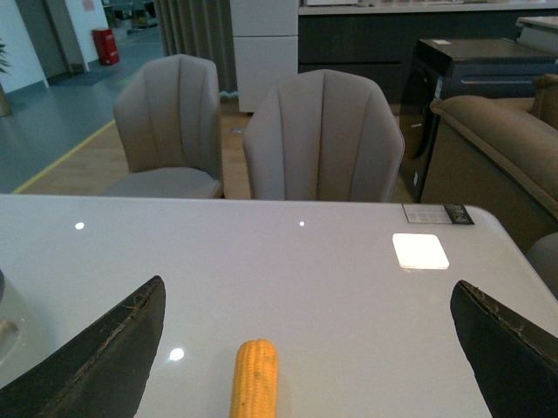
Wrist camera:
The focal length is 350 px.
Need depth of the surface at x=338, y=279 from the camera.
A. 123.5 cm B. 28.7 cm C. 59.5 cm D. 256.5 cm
C. 59.5 cm
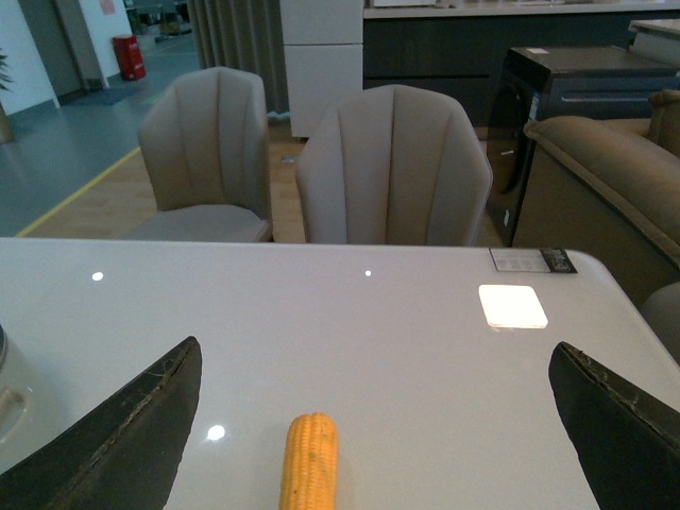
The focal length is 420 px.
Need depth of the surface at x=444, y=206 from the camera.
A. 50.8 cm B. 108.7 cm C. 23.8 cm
B. 108.7 cm
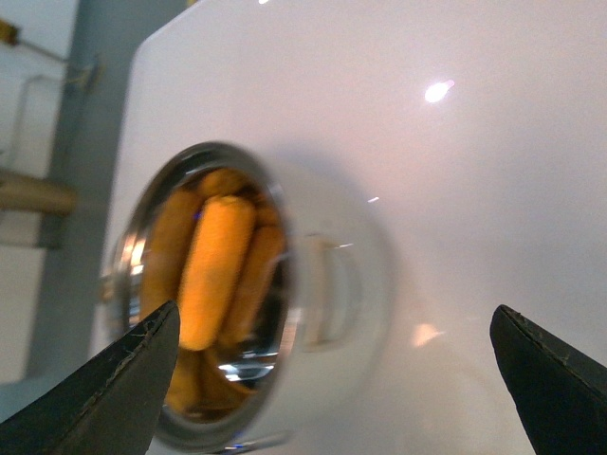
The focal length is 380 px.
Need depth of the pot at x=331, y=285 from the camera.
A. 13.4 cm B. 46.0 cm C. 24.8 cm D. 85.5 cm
C. 24.8 cm
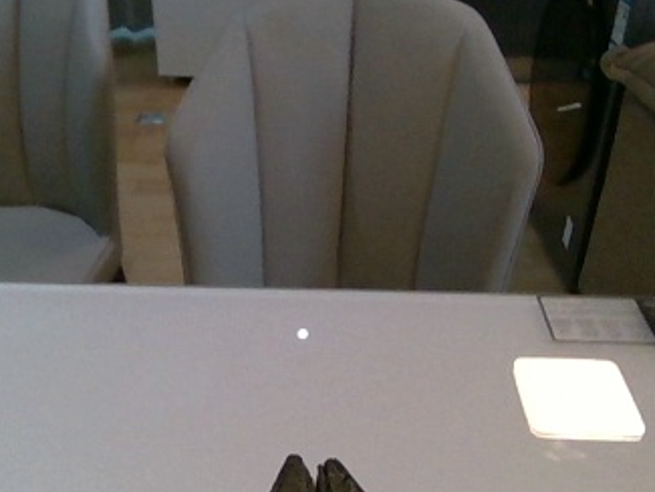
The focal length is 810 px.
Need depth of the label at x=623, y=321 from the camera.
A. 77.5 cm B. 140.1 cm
A. 77.5 cm
